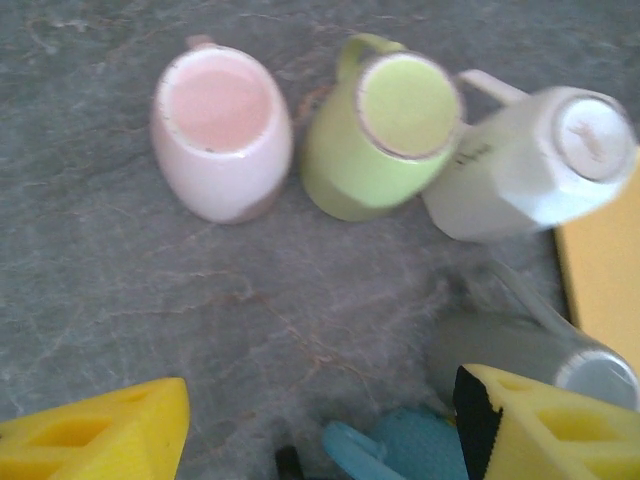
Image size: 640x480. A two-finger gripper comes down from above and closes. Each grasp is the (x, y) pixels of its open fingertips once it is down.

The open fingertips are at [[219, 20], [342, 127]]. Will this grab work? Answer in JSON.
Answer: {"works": false, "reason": "slips"}

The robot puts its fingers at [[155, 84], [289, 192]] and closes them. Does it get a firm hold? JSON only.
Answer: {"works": true}

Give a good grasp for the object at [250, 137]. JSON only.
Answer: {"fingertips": [[136, 155], [306, 134]]}

